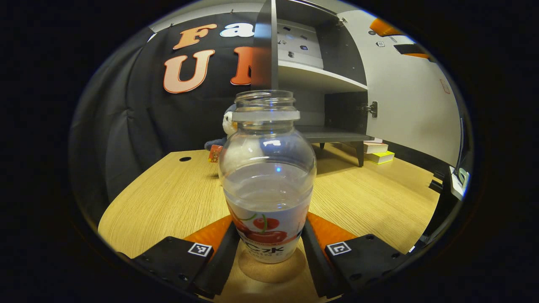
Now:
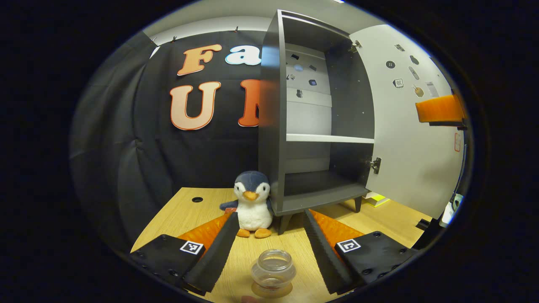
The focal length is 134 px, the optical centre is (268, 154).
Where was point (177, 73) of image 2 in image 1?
[173, 47]
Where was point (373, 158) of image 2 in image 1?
[369, 103]
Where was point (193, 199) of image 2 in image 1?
[180, 159]
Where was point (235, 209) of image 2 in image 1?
[222, 151]
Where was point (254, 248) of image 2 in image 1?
hidden
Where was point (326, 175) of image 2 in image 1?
[322, 128]
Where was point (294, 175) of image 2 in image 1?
hidden
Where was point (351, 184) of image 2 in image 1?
[350, 132]
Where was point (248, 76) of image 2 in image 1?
[241, 45]
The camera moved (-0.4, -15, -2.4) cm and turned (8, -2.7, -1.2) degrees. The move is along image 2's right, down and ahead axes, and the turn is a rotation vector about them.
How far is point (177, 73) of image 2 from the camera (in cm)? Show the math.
Match in image 1: (173, 47)
Lens distortion: too large to triangulate
Depth: about 52.6 cm
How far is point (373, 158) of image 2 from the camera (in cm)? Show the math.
Match in image 1: (369, 103)
Lens distortion: too large to triangulate
Depth: about 35.4 cm
